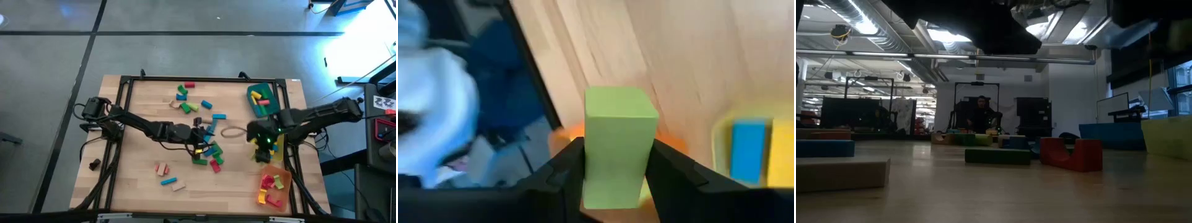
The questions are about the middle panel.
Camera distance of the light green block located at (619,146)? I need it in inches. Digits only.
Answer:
3.4
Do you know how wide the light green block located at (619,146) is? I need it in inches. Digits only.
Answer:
1.1
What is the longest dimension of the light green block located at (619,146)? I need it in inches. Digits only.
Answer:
2.5
